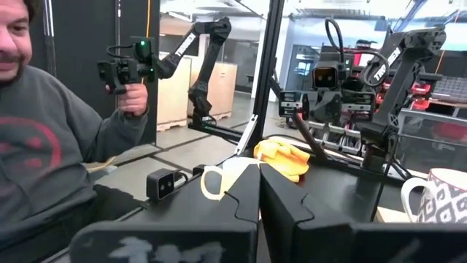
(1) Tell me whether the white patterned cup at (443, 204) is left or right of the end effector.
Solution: right
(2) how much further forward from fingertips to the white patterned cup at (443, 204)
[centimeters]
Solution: 14.0 cm
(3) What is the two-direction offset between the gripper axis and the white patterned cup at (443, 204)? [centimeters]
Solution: 24.1 cm right, then 12.5 cm down
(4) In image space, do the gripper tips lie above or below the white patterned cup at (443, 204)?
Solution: above
